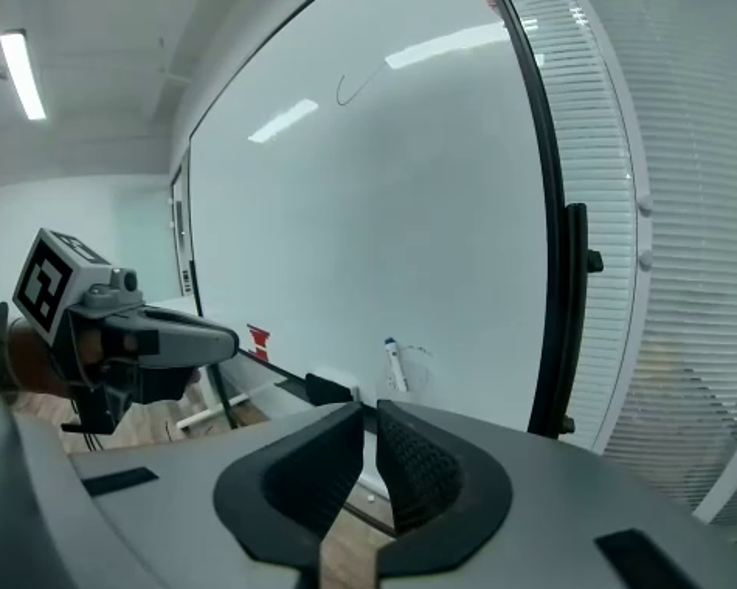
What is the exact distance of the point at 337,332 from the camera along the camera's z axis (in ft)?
1.378

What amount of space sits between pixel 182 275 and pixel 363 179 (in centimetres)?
342.4

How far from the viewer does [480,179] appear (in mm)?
233

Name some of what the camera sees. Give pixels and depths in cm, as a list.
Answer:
- small marker (394,360): 34.9 cm

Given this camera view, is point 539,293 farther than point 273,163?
No

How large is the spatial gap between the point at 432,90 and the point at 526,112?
12.5cm

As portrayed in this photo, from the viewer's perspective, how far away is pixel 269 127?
0.442 m

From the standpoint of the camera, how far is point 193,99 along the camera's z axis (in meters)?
1.661

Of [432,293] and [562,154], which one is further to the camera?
[432,293]

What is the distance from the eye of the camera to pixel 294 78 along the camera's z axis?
37.3cm

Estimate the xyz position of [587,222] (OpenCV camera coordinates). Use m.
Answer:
(0.215, -0.069, 0.172)

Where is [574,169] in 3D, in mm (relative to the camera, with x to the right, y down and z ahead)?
(216, -130, 176)

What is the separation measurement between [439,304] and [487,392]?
13.4 cm

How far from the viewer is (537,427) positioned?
0.234 metres

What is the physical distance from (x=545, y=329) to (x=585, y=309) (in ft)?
0.170

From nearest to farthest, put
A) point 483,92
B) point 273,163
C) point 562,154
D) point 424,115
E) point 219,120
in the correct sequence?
point 562,154 < point 483,92 < point 424,115 < point 273,163 < point 219,120

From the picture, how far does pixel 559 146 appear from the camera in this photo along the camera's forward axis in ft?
0.578

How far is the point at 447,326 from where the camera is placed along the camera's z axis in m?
0.293
